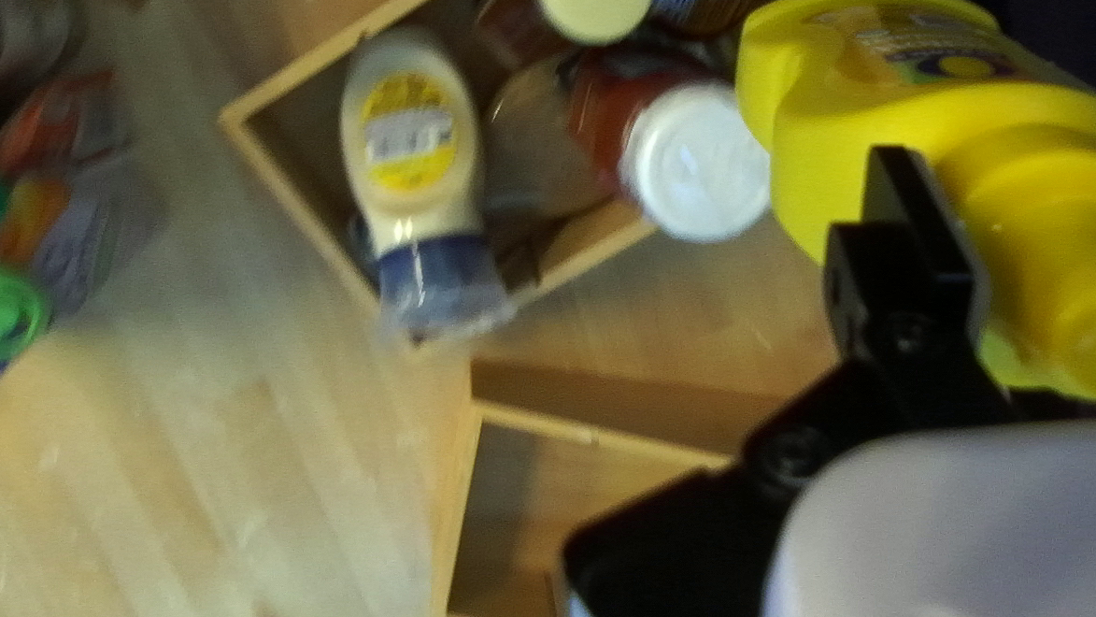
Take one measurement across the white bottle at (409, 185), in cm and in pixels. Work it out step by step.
Physical span ≈ 5.5 cm
Edge pixels: (354, 196), (477, 173)
Apparent span = √((477 − 354)² + (196 − 173)²) = 125 px
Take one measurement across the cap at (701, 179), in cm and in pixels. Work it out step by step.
Physical span ≈ 5.4 cm
Edge pixels: (657, 98), (732, 237)
Apparent span = √((732 − 657)² + (237 − 98)²) = 158 px
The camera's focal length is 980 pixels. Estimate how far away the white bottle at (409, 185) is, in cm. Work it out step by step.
Distance from the camera = focal length × physical span / apparent span = 980 × 5.5 / 125 = 43.1 cm
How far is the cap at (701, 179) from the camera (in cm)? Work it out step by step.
Distance from the camera = focal length × physical span / apparent span = 980 × 5.4 / 158 = 33.5 cm
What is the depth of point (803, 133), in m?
0.189
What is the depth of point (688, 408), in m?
0.546
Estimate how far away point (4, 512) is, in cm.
51.2
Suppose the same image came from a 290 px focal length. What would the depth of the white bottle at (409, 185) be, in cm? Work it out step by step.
Distance from the camera = focal length × physical span / apparent span = 290 × 5.5 / 125 = 12.8 cm
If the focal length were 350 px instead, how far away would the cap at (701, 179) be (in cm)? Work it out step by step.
Distance from the camera = focal length × physical span / apparent span = 350 × 5.4 / 158 = 12.0 cm
